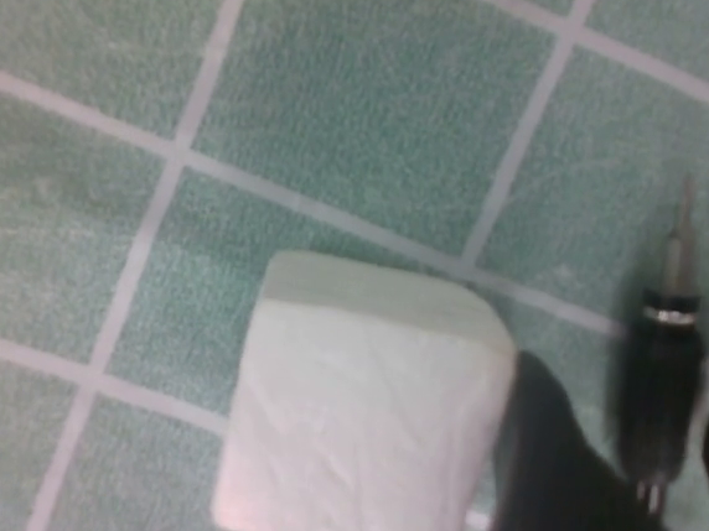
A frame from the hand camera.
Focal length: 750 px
As the crow flies, the driver at pixel (x=661, y=357) to the point at (x=650, y=156) is 0.040 m.
The point at (x=222, y=124) and the point at (x=576, y=229) are 0.074 m apart.
From the viewpoint of this photo, the driver at pixel (x=661, y=357) is 0.150 m away.
distance from the point at (x=428, y=9) to the point at (x=362, y=45) is roughly 0.014 m
The point at (x=576, y=229) has a depth from the camera of 0.152 m.
The image puts the point at (x=21, y=509) at a depth of 0.155 m.
Relative to the camera, the point at (x=222, y=124) sits at a depth of 0.149 m.
Measured in 3D, the distance from the point at (x=21, y=509) to the point at (x=528, y=285) is 0.113 m.
